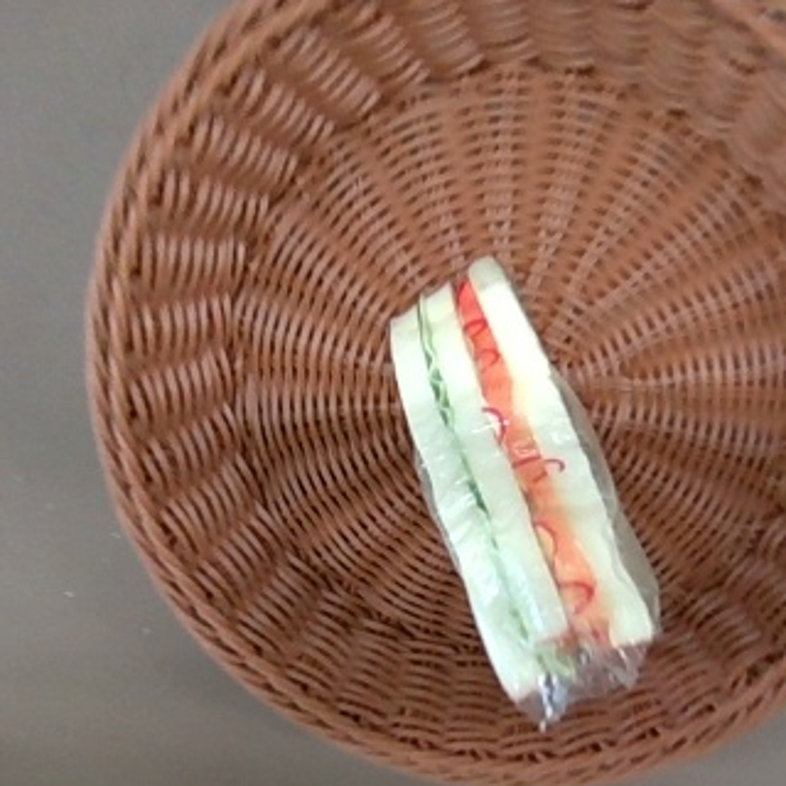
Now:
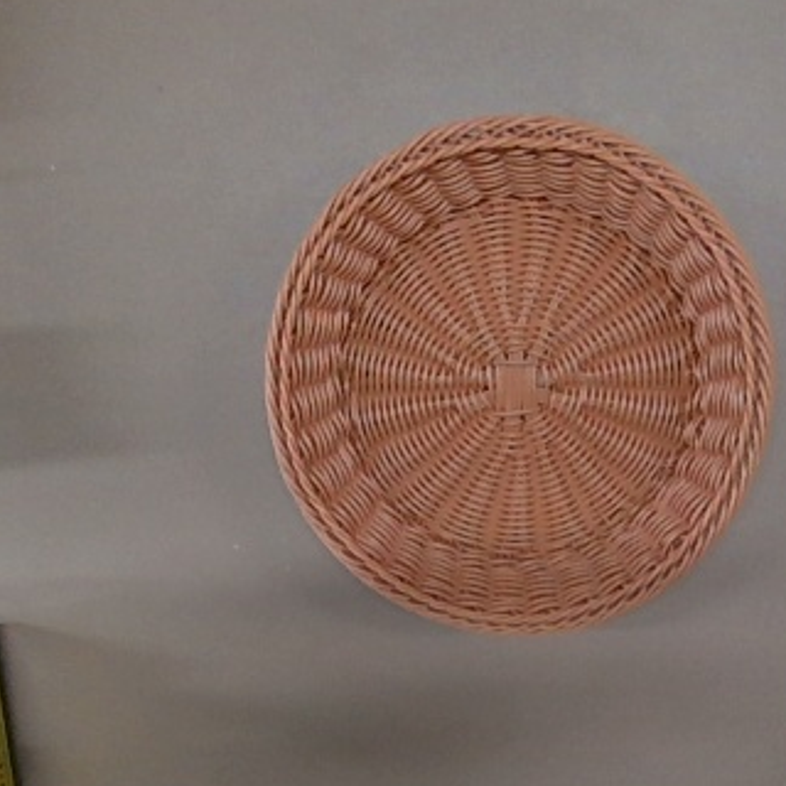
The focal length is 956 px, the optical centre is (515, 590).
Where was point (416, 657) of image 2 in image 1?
[334, 775]
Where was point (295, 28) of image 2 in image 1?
out of view
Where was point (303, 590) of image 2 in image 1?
[167, 666]
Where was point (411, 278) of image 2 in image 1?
[352, 194]
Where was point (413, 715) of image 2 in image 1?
out of view
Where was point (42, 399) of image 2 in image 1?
out of view
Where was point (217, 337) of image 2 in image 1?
[35, 265]
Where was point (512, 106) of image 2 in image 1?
out of view
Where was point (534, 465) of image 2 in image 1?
hidden
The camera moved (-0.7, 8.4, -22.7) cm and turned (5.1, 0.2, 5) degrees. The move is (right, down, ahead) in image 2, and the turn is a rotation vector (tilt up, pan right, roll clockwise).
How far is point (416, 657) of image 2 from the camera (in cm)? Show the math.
In image 1: (334, 775)
Lens distortion: small
With the camera's turn undone = (334, 775) rotated by (-5.1, -0.2, -5) degrees = (347, 881)
Shift in y = 881 - 657 = 224 px
Pixels from centre = 881 - 590 = 291 px
Depth = (focal length * move down - pixels from centre * move ahead) / shift = (956 * 8.4 - 291 * (-22.7)) / 224 = (8030.4 - (-6605.7)) / 224 = 14636.1 / 224 = 65.3 cm
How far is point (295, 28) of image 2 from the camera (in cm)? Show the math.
In image 1: out of view, so can't triangulate
Depth ~ 55.8 cm
